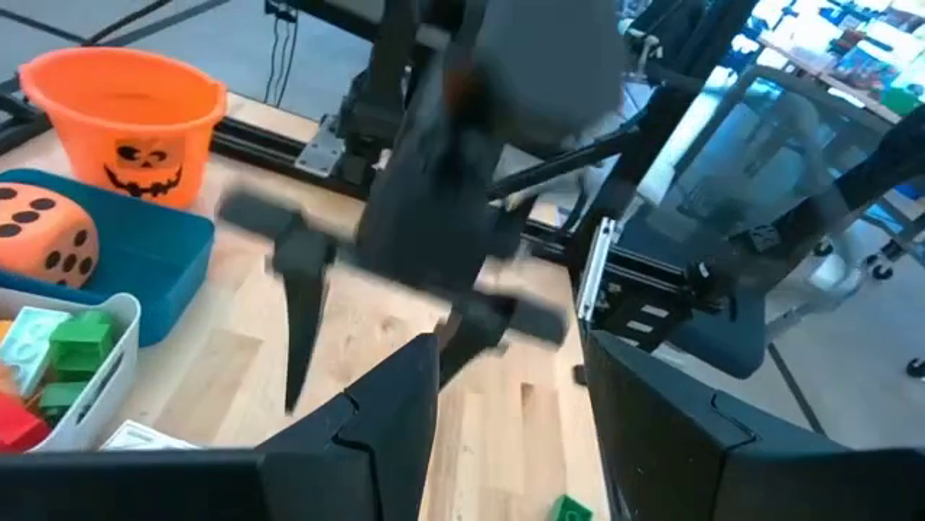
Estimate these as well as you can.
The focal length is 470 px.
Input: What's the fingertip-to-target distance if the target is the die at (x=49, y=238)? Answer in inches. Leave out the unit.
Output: 17.4
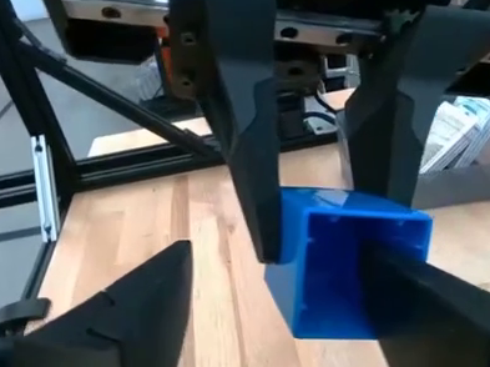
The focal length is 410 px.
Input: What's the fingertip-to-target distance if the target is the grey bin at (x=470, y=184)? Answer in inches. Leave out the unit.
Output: 17.6
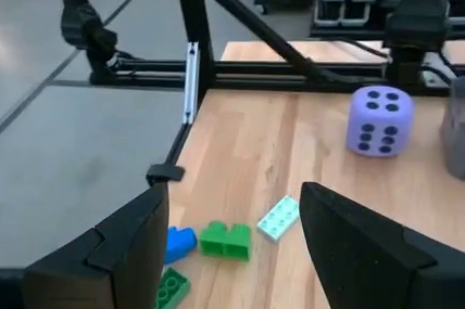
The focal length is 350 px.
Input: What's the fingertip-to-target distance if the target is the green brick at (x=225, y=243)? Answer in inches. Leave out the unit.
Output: 13.6
